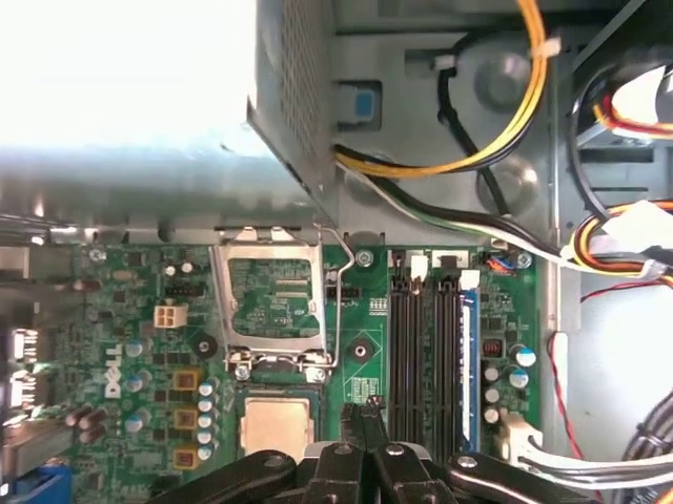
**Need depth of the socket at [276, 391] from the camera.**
19.3 centimeters.

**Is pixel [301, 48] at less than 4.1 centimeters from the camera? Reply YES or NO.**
NO.

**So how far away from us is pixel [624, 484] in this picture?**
13.7 centimeters.

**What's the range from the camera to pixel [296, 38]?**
9.0 centimeters.

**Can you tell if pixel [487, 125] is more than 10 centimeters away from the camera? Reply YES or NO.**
YES.

